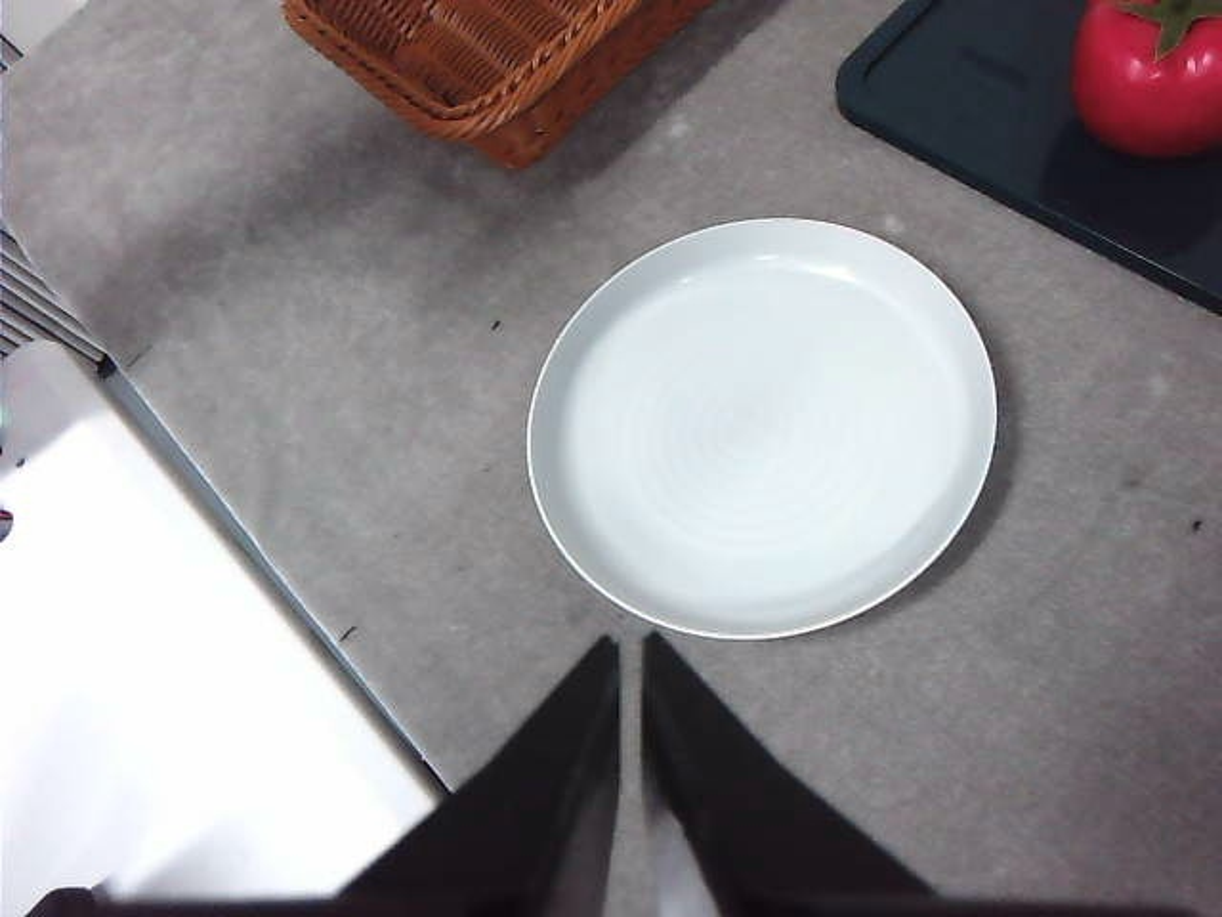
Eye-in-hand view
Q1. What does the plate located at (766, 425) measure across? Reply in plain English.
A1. 18.5 cm, roughly.

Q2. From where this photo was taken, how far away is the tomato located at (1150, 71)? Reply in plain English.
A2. That's 31.6 cm.

